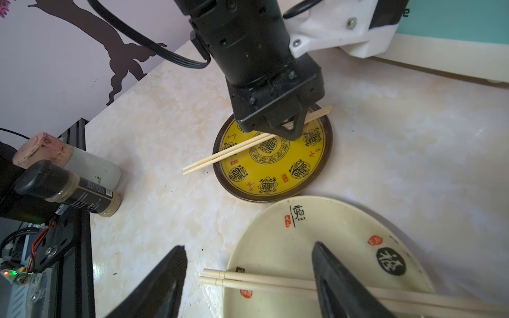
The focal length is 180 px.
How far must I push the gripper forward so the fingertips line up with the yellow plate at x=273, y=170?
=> 12.0 cm
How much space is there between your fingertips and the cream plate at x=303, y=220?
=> 9.3 cm
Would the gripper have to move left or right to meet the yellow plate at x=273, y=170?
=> right
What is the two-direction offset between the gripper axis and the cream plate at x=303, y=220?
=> 5.2 cm right / 4.3 cm down
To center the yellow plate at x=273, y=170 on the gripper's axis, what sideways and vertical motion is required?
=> 2.8 cm right / 2.5 cm down
